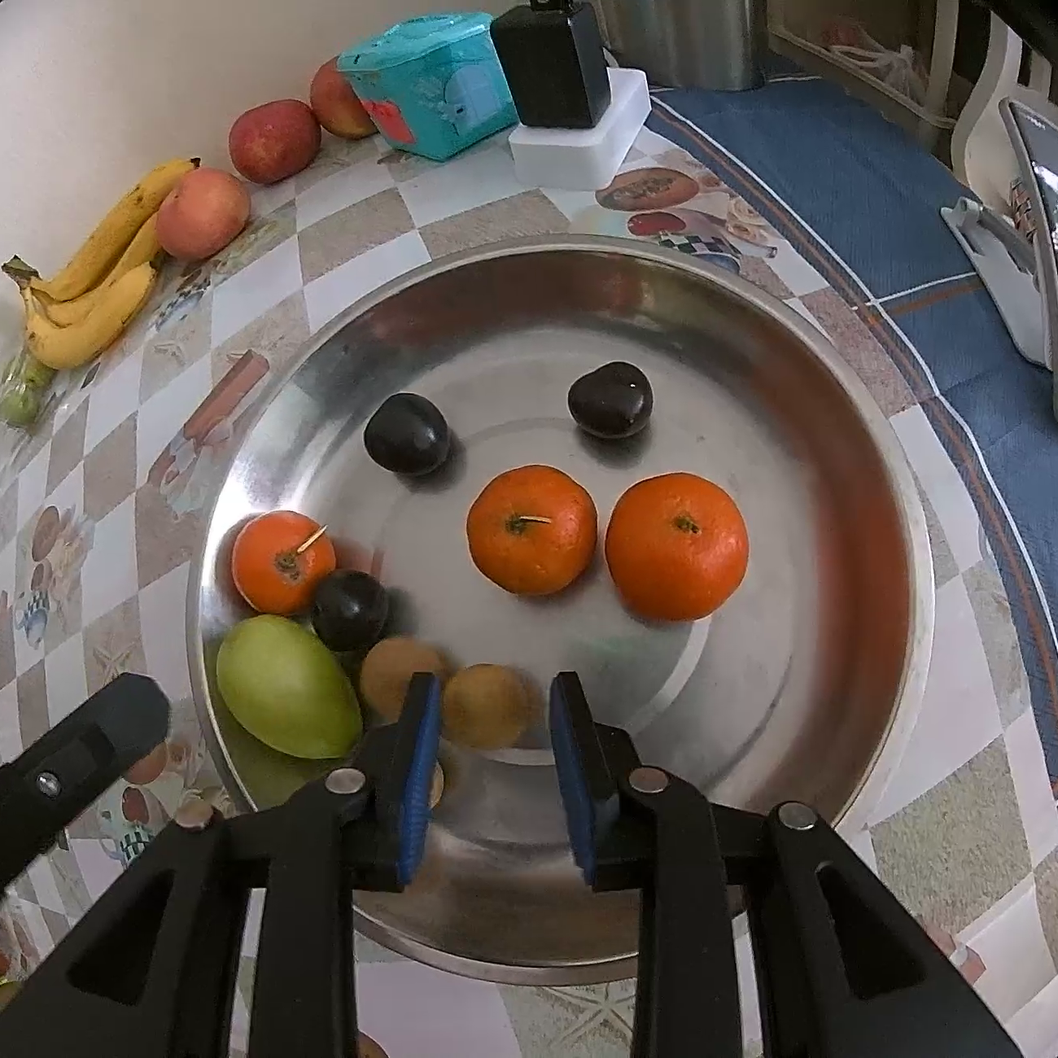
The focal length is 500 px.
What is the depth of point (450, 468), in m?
0.173
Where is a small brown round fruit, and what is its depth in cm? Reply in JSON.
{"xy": [485, 699], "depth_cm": 13.6}
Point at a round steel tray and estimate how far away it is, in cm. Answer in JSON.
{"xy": [793, 692], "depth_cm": 12.4}
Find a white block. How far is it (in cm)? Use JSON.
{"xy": [580, 159], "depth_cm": 17.6}
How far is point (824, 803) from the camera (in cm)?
9.6
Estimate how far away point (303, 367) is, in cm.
16.5
